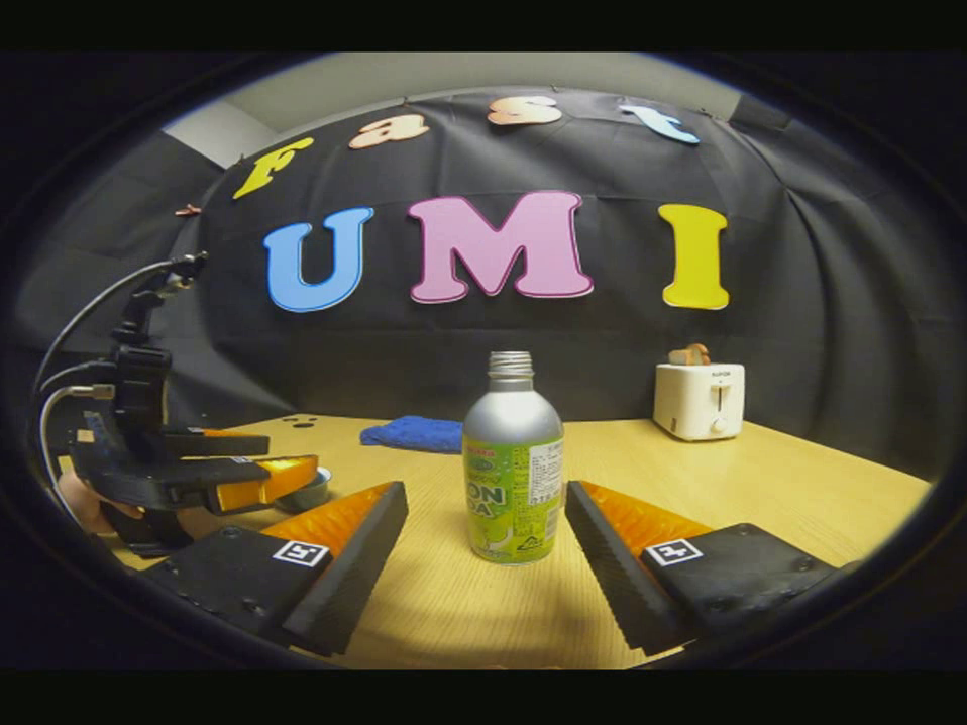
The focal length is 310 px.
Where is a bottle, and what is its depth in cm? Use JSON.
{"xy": [513, 430], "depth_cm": 17.2}
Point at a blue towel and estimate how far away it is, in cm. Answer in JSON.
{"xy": [415, 433], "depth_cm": 50.0}
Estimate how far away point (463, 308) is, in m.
0.585
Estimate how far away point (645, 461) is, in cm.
38.2
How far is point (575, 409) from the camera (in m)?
0.629
